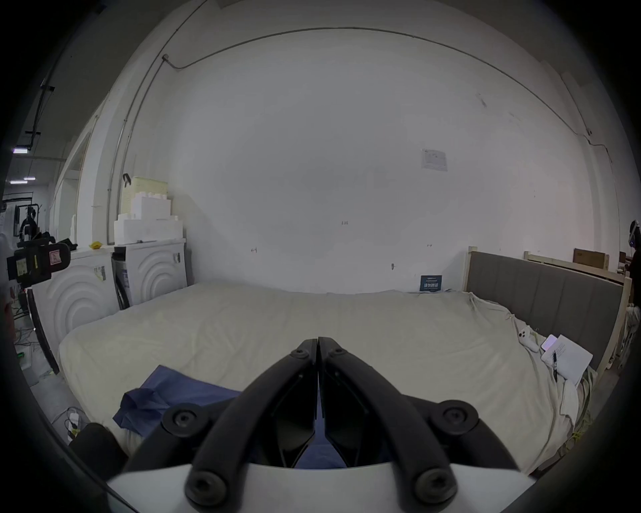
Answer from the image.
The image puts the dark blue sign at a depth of 49 inches.
